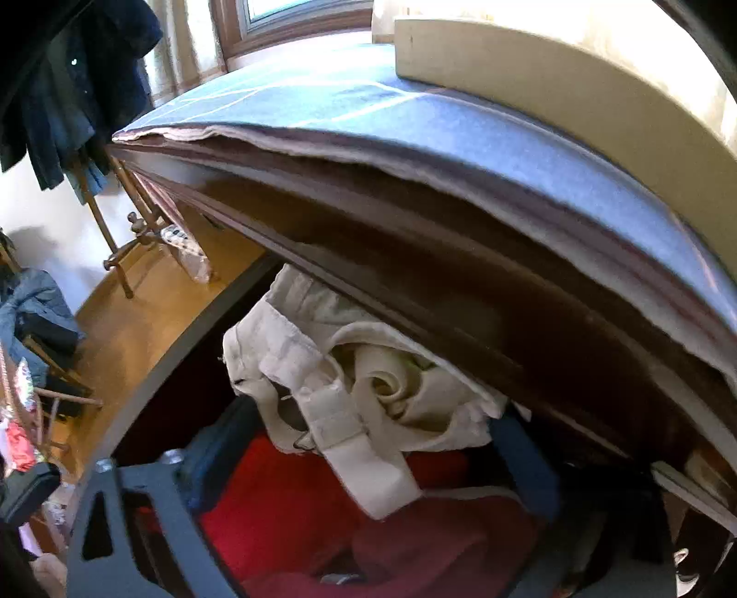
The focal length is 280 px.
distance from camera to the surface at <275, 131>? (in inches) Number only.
2.0
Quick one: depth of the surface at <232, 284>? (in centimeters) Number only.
12.3
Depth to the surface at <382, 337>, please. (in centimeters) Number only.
9.6
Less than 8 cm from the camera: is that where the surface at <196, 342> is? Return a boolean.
False
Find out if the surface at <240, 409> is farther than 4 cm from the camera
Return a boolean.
True
